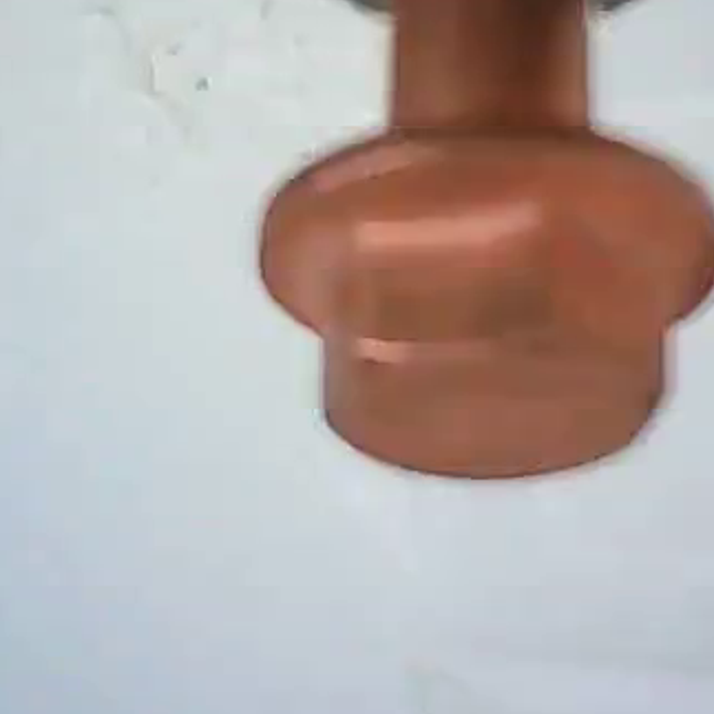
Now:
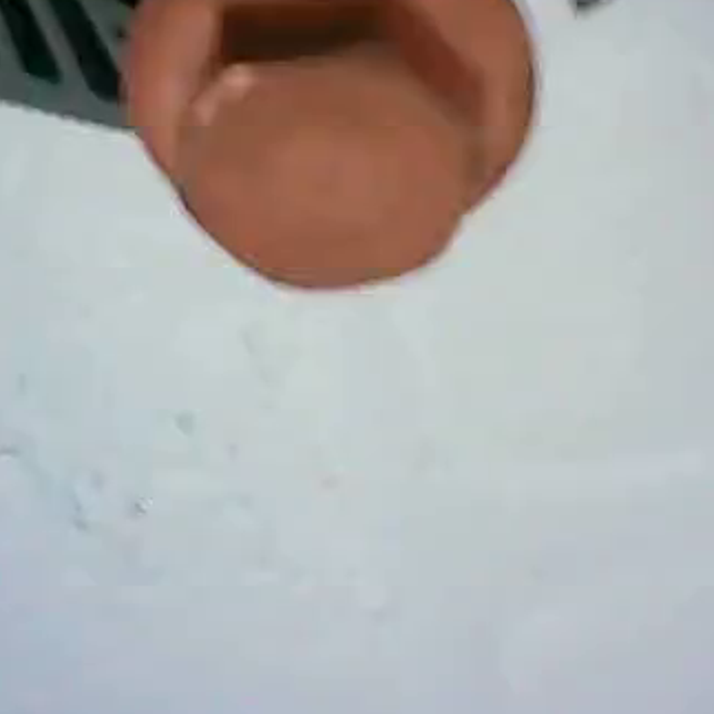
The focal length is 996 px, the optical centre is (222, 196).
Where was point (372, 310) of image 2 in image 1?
[295, 520]
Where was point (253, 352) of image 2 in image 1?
[179, 534]
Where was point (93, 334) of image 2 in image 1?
[40, 489]
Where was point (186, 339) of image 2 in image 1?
[122, 510]
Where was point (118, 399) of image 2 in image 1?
[47, 554]
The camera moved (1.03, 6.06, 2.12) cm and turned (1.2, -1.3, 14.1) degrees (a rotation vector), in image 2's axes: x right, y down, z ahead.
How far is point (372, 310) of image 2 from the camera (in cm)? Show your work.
In image 1: (295, 520)
Lens distortion: small
With the camera's turn undone = (295, 520) rotated by (-1.2, 1.3, -14.1) degrees = (398, 513)
Shift in y = 513 − 310 = 203 px
Pixels from centre = 513 − 196 = 317 px
Depth = (focal length × move down − pixels from centre × move ahead) ÷ shift = (996 × 6.06 − 317 × 2.12) ÷ 203 = (6035.76 − 672.04) ÷ 203 = 5363.72 ÷ 203 = 26.4 cm
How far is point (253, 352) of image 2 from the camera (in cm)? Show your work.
In image 1: (179, 534)
Lens distortion: small
With the camera's turn undone = (179, 534) rotated by (-1.2, 1.3, -14.1) degrees = (288, 555)
Shift in y = 555 − 352 = 203 px
Pixels from centre = 555 − 196 = 359 px
Depth = (focal length × move down − pixels from centre × move ahead) ÷ shift = (996 × 6.06 − 359 × 2.12) ÷ 203 = (6035.76 − 761.08) ÷ 203 = 5274.68 ÷ 203 = 26.0 cm
